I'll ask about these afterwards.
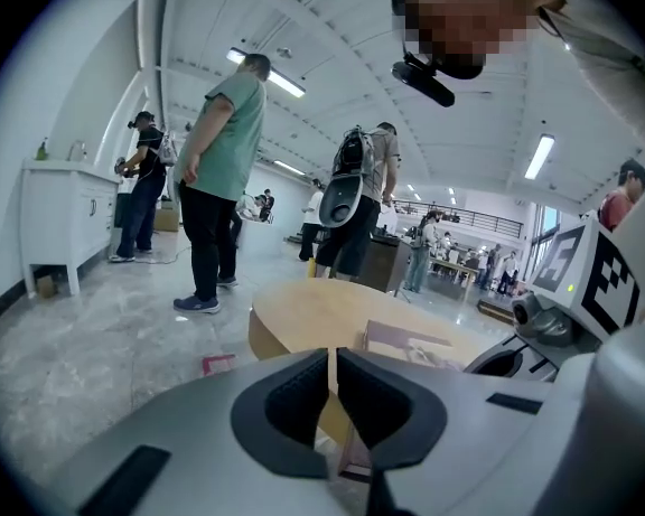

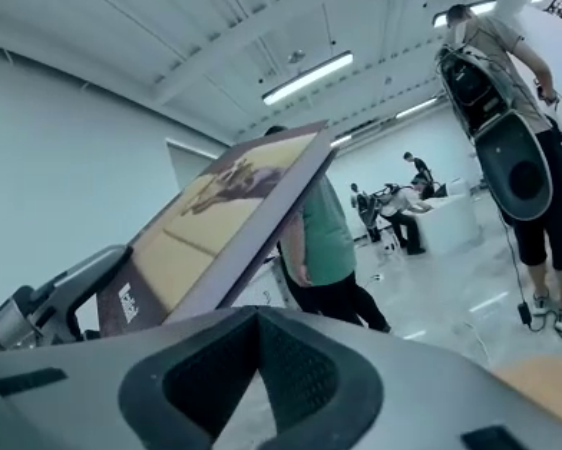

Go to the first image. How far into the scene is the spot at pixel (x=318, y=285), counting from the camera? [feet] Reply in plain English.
The z-distance from the camera to the spot at pixel (x=318, y=285) is 1.7 ft.
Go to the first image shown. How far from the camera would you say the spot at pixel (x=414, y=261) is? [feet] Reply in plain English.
Measured from the camera, the spot at pixel (x=414, y=261) is 9.6 ft away.
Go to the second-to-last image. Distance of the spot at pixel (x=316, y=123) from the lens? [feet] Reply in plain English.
The spot at pixel (x=316, y=123) appears at a camera distance of 10.3 ft.
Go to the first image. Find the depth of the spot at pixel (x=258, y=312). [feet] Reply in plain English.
The camera depth at the spot at pixel (x=258, y=312) is 0.9 ft.
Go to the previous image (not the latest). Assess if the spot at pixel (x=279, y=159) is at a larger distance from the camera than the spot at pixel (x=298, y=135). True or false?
True.
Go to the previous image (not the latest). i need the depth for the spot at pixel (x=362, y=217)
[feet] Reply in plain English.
The distance between the lens and the spot at pixel (x=362, y=217) is 4.1 ft.
